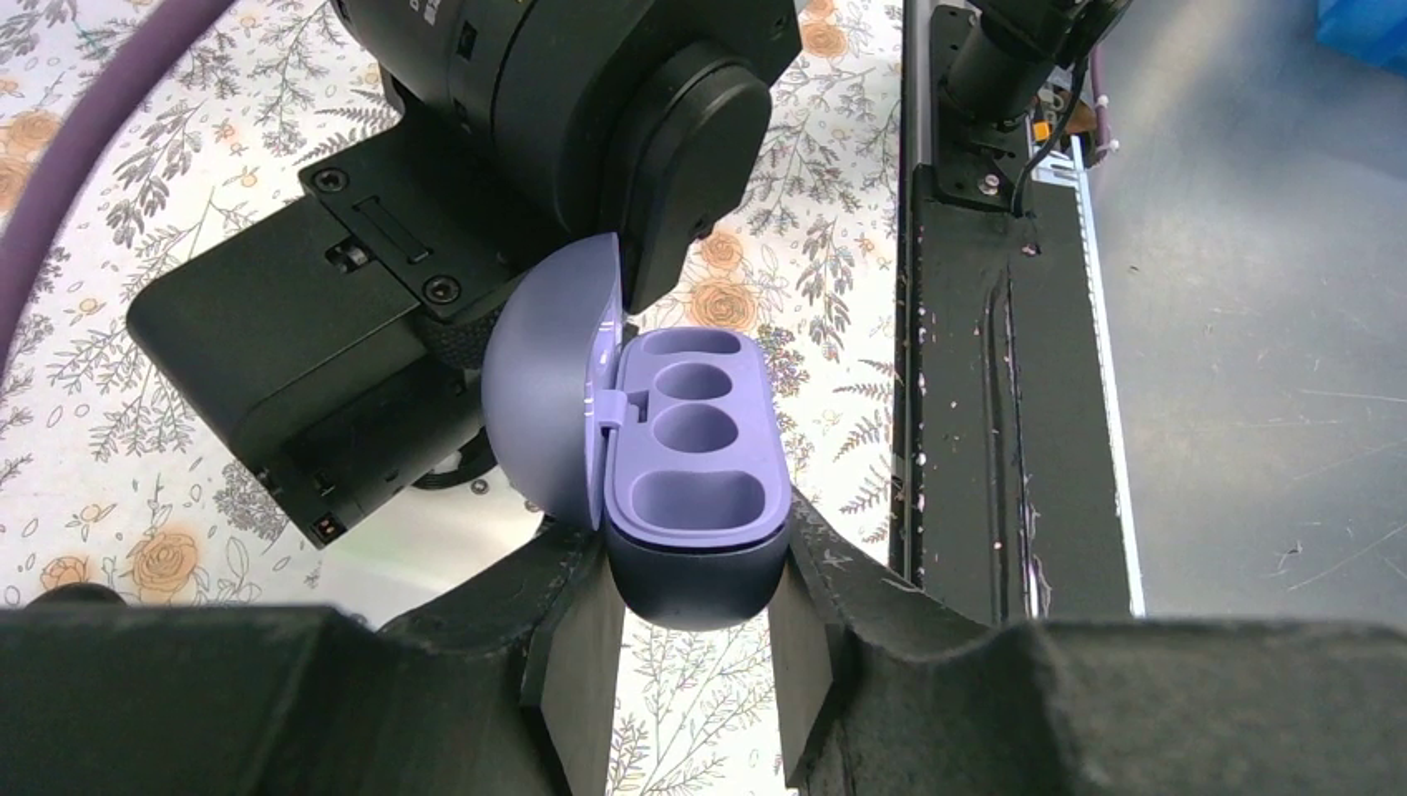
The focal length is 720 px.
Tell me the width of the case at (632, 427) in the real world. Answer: Edge to edge, the case at (632, 427) spans 5.7 cm.
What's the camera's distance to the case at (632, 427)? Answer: The distance from the camera to the case at (632, 427) is 11.2 cm.
